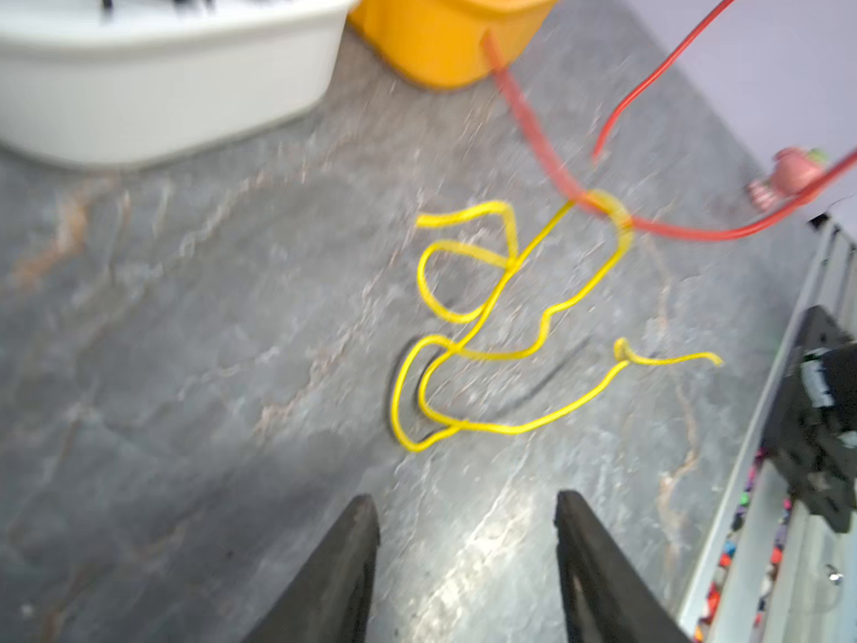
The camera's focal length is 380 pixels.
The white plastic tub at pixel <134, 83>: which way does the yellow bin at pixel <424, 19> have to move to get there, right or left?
left

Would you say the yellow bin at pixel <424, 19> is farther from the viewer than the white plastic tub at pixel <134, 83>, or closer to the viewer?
farther

